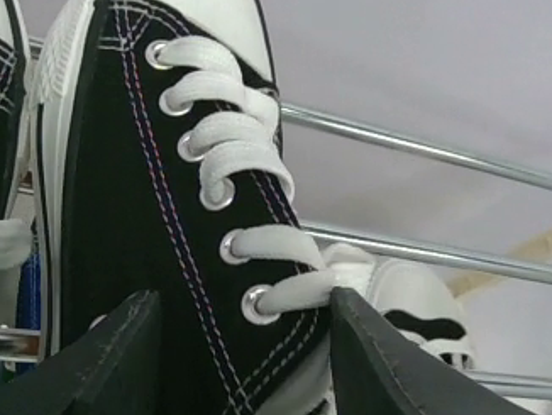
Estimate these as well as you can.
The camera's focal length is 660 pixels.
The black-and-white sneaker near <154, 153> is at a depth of 17 centimeters.
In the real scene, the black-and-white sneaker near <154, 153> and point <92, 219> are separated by 2 centimeters, point to point.
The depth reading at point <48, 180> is 17 centimeters.
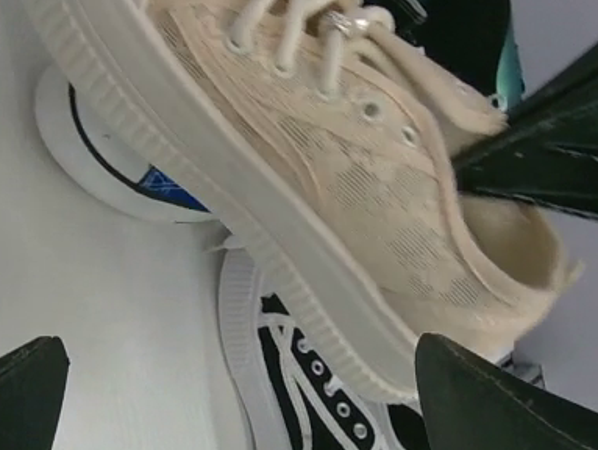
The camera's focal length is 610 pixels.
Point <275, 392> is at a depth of 37 centimeters.
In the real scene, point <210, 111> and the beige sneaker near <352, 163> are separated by 5 centimeters, point to point.
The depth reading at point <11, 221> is 30 centimeters.
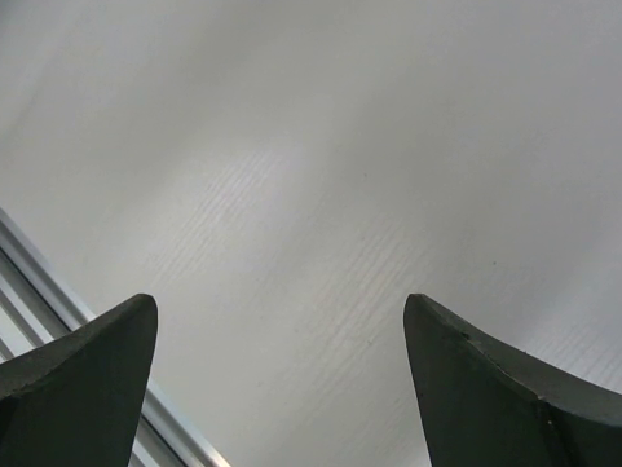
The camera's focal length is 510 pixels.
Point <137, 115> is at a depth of 40 centimeters.
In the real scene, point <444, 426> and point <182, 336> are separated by 28 centimeters, point to point.
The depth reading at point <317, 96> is 35 centimeters.
